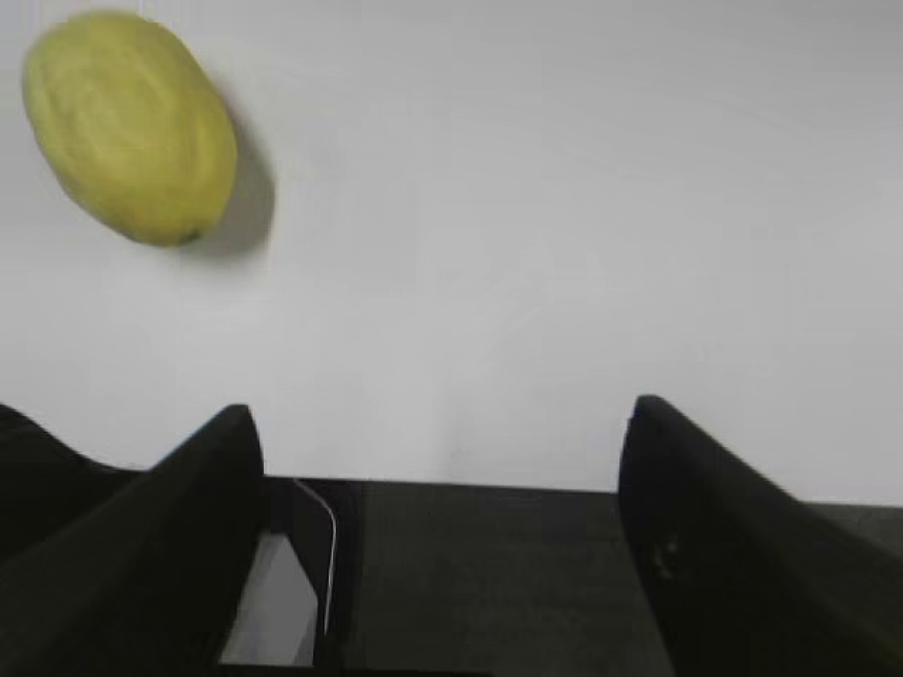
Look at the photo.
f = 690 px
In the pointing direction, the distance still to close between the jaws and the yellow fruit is 139 mm.
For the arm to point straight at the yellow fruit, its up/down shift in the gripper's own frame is 38 mm up.
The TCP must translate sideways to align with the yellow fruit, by 103 mm to the left.
